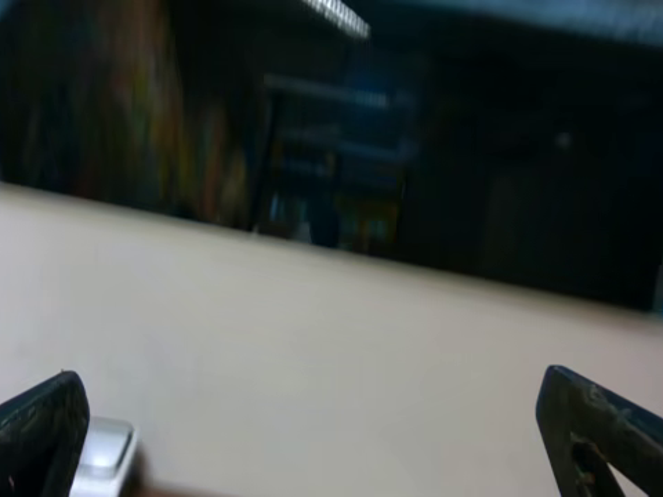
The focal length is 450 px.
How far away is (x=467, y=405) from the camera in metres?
0.641

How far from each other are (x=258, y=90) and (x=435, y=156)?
267mm

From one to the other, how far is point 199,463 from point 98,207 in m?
0.401

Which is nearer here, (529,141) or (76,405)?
(76,405)

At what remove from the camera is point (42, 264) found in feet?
2.090

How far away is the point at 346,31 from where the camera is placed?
62.9cm

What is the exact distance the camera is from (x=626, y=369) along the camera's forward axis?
0.646 metres

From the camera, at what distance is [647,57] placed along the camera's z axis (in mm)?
620

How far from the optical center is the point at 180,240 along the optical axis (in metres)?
0.639

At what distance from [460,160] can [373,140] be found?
0.123 meters

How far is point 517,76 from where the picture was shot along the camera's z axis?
62.7 centimetres

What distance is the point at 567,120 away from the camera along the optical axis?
0.628 m

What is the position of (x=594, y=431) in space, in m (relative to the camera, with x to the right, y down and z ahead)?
(0.045, 0.032, 0.080)

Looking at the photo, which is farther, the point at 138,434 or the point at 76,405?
the point at 138,434

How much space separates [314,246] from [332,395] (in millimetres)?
214

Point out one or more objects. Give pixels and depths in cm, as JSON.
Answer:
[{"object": "small white block", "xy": [101, 449], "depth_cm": 53.8}, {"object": "pale wall", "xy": [323, 344], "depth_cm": 63.9}]

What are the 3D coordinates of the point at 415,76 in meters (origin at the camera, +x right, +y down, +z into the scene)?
(0.115, -0.239, 0.628)
